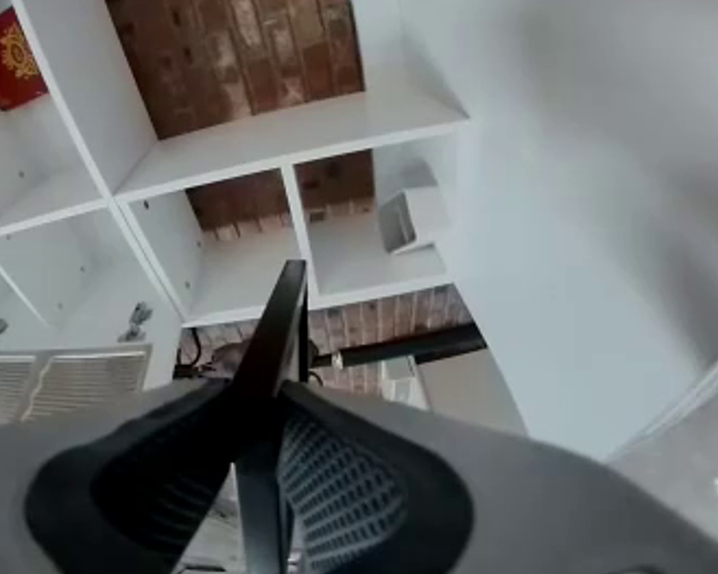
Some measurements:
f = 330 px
The range from the camera to the point at <14, 265> is 42.8 cm.
The point at <396, 380> is at a depth of 121.3 cm.
Along the camera's viewing axis, the point at <293, 474> is 10.6 cm out.
From where the picture was taken, the point at <49, 160> is about 47.5 cm away.
The point at <134, 420> is at a depth of 6.8 cm.
Looking through the camera, the point at <439, 110> is about 45.6 cm away.
The z-distance from the camera to the point at <291, 27> is 51.9 cm.
